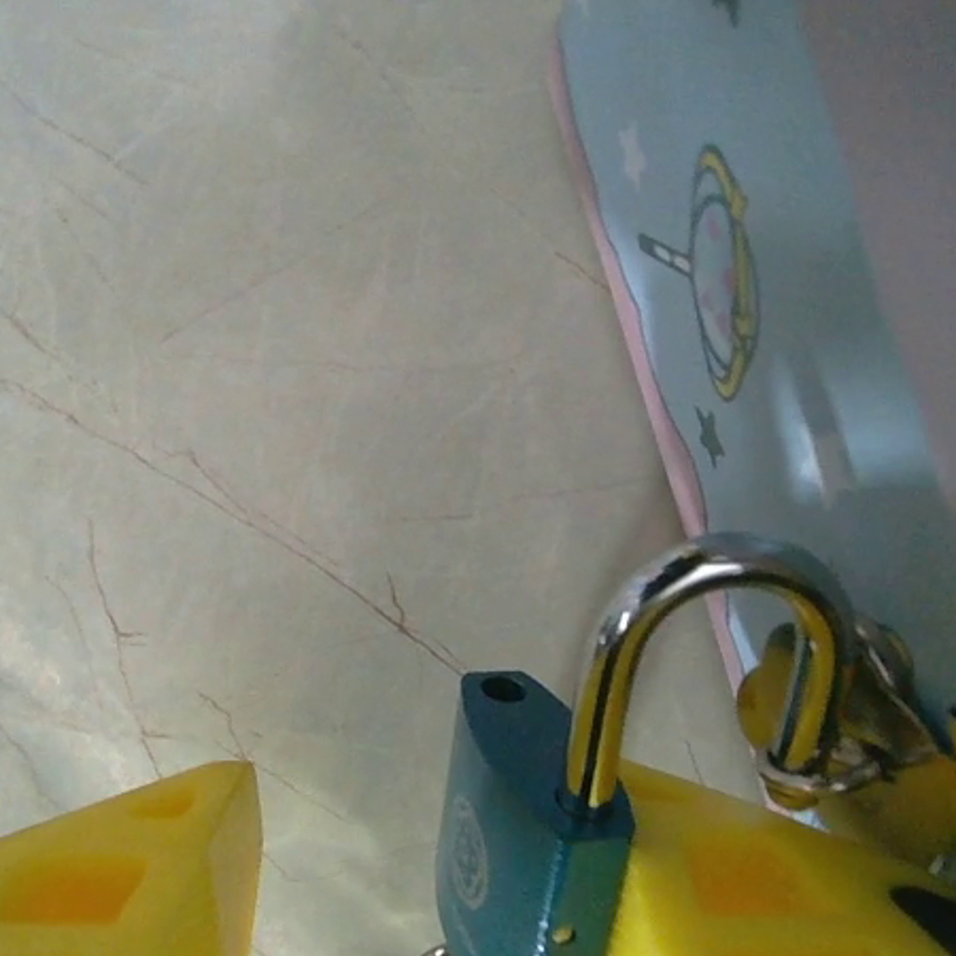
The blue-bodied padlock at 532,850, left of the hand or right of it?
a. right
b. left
a.
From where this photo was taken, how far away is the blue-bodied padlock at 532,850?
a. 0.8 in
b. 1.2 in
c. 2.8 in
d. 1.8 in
c.
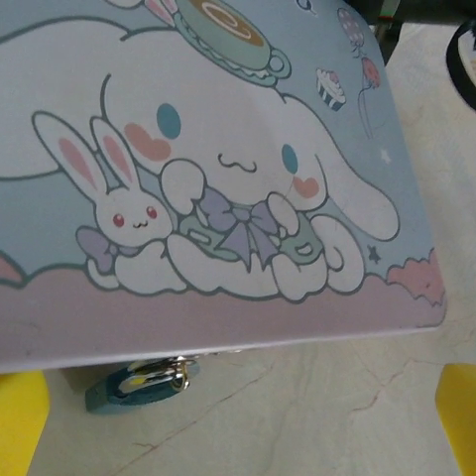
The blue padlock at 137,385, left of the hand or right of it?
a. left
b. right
a.
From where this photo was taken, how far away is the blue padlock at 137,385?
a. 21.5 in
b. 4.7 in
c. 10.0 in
b.
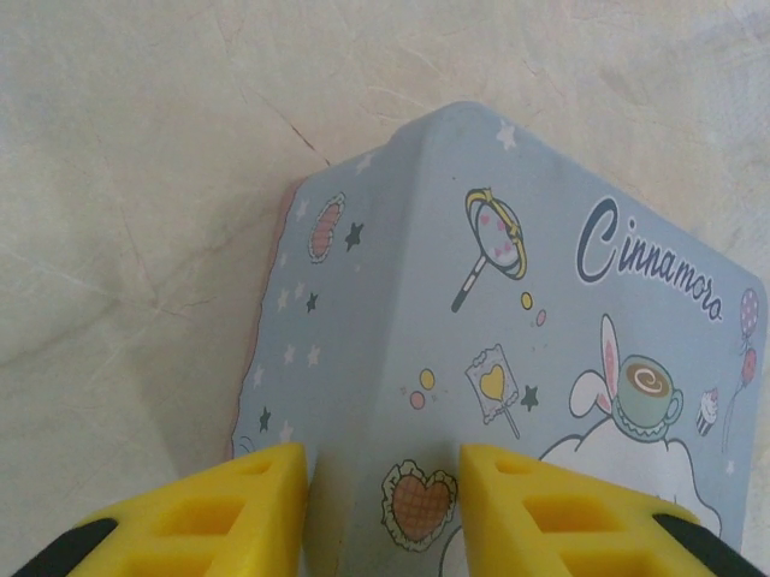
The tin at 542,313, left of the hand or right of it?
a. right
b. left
a.
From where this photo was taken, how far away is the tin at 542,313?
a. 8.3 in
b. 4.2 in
b.
